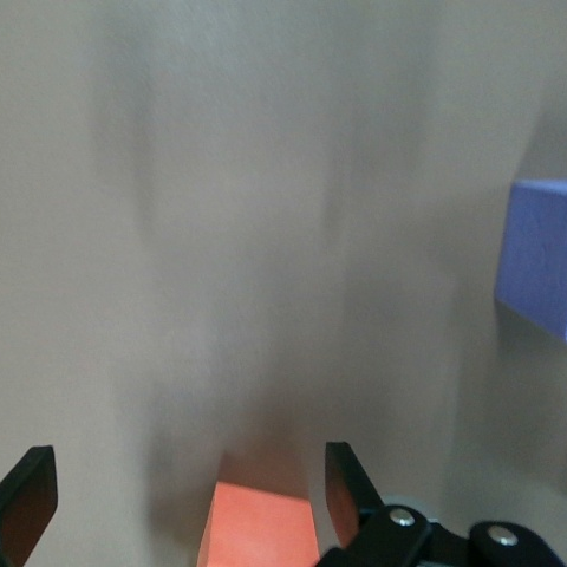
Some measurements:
**Question:** Report the depth value at the orange block near (260,529). Round it. Spell it out.
**Answer:** twenty-five centimetres

**Question:** Give me the in-plane correction for aiming the gripper at the orange block near (260,529). Round it. Spell it out.
**Answer:** three centimetres right, nine centimetres down

**Question:** Where is the purple block near (549,260) relative to my fingertips, in my own frame? Round it. Spell it out.
**Answer:** fifteen centimetres right, seven centimetres up, four centimetres forward

